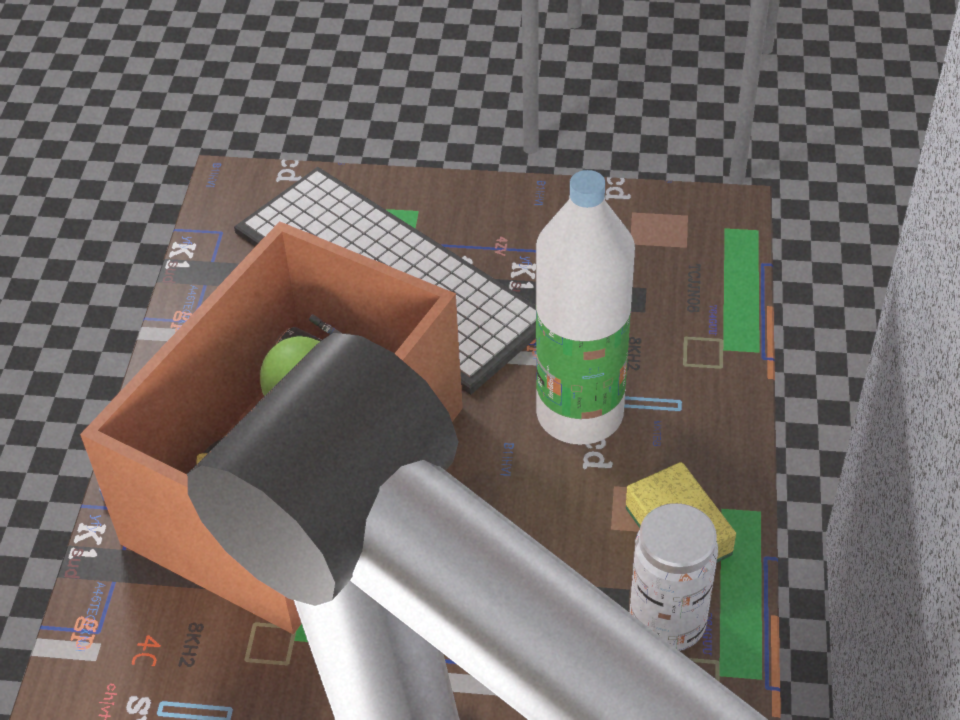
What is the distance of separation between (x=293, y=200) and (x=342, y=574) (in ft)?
3.42

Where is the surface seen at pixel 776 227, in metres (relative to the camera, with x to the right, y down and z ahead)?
(0.517, -0.231, 2.711)

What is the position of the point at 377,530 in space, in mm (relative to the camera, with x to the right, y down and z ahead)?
(-50, 84, 763)

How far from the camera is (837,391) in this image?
2468 millimetres

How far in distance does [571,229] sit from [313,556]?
2.139ft

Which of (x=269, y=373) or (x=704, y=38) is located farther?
(x=704, y=38)

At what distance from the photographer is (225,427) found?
5.084 ft

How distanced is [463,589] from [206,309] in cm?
73.8

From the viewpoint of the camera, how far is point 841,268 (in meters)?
2.64

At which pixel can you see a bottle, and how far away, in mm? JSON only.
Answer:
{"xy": [583, 315], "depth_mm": 1393}

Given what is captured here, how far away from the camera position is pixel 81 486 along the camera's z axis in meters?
2.39

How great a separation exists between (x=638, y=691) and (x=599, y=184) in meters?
0.65

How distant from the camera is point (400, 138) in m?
2.89

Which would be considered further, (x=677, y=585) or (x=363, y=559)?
(x=677, y=585)

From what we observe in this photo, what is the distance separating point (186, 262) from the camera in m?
1.72

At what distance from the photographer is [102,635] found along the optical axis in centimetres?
141.1

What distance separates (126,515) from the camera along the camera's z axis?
1.42 meters
